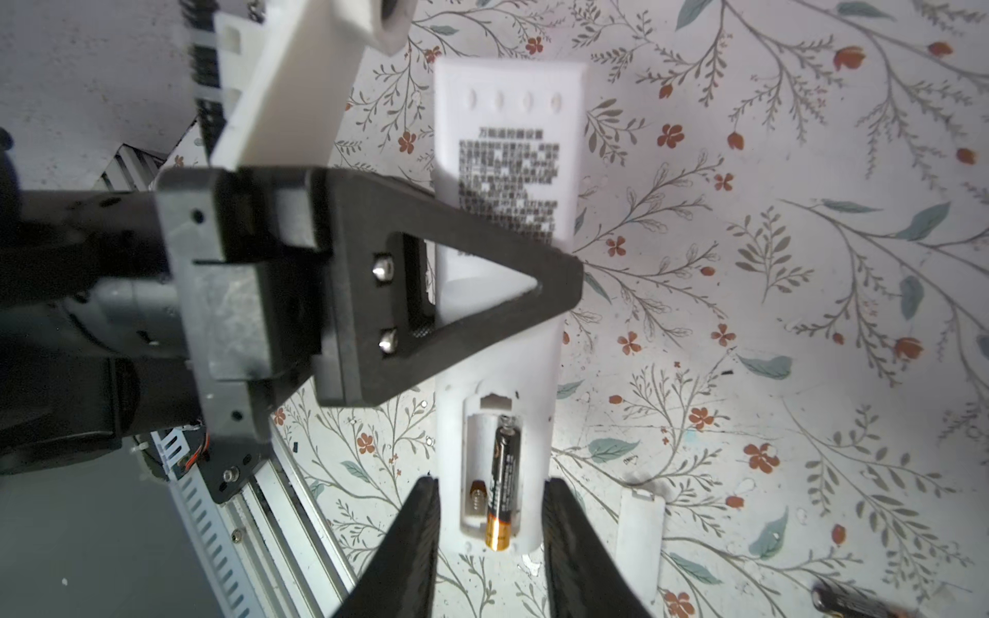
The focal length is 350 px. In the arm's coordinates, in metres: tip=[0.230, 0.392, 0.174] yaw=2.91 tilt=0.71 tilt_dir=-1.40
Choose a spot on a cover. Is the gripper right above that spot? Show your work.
Cover: pixel (639, 534)
Spot straight below the gripper: (524, 455)
Gap right in the picture ≈ 0.048 m
Gap up in the picture ≈ -0.063 m
Picture right, in the arm's axes = (cos(yaw), sin(yaw)) = (cos(2.91), sin(2.91)) = (-0.973, 0.230)
Picture up, in the arm's axes = (-sin(yaw), cos(yaw)) = (-0.230, -0.973)
Move = gap right × picture right + gap up × picture up = 0.048 × (-0.973, 0.230) + (-0.063) × (-0.230, -0.973) = (-0.032, 0.072) m
New position = tip + move = (0.230, 0.392) + (-0.032, 0.072) = (0.198, 0.464) m
Length of the move = √((-0.032)² + 0.072²) = 0.079 m
Lined up (within 0.02 m)? 0.079 ≥ 0.02, so no
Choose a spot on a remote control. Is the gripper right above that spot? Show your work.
Remote control: pixel (509, 160)
Spot straight below the gripper: (524, 455)
Gap right in the picture ≈ 0.007 m, after correcting for the viewing angle (in raw pixels, the point is left of the landing spot)
Gap up in the picture ≈ 0.093 m
Picture right, in the arm's axes = (cos(yaw), sin(yaw)) = (cos(2.91), sin(2.91)) = (-0.973, 0.230)
Picture up, in the arm's axes = (-sin(yaw), cos(yaw)) = (-0.230, -0.973)
Move = gap right × picture right + gap up × picture up = 0.007 × (-0.973, 0.230) + 0.093 × (-0.230, -0.973) = (-0.028, -0.089) m
New position = tip + move = (0.230, 0.392) + (-0.028, -0.089) = (0.202, 0.303) m
Length of the move = √((-0.028)² + (-0.089)²) = 0.093 m
Lined up (within 0.02 m)? 0.093 ≥ 0.02, so no
